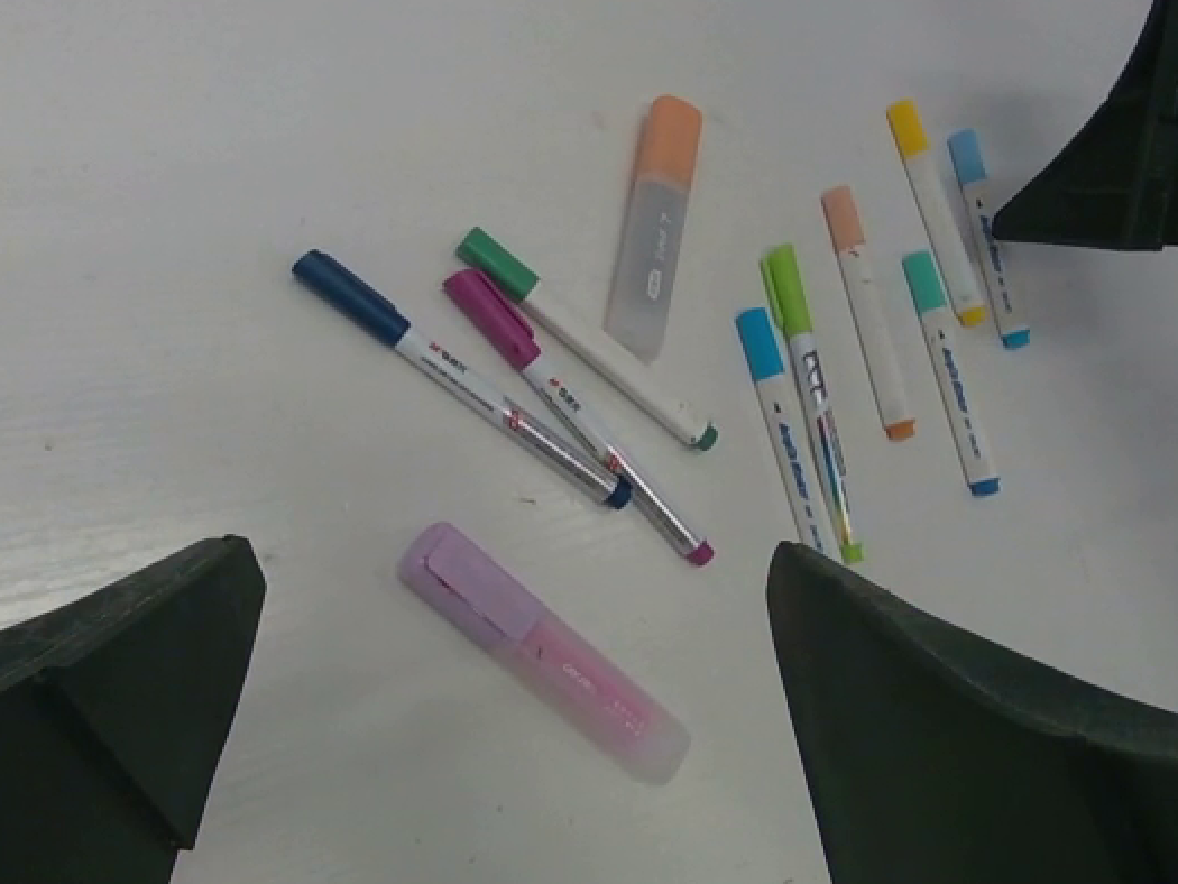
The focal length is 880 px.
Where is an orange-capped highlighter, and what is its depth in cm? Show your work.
Location: (656, 227)
Edges: (623, 223), (683, 233)
Apparent size = √((683 − 623)² + (233 − 223)²) = 61 px
True size ≈ 2.5 cm
Depth = focal length × true size ÷ apparent size = 880 × 2.5 ÷ 61 = 36.1 cm
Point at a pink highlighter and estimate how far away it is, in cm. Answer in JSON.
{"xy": [539, 656], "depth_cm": 28.4}
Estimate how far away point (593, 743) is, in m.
0.298
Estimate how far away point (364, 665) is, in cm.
27.2
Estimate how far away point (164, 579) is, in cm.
11.9
